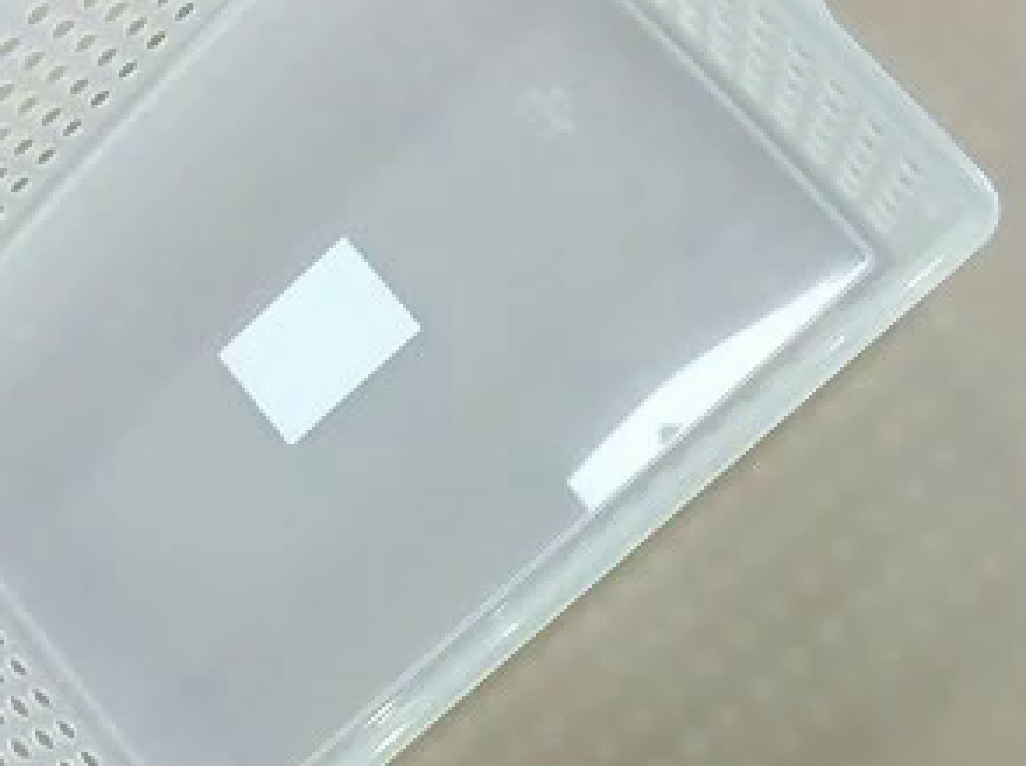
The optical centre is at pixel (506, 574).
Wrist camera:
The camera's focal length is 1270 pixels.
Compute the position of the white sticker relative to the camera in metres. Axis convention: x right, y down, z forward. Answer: -0.048, -0.069, 0.347
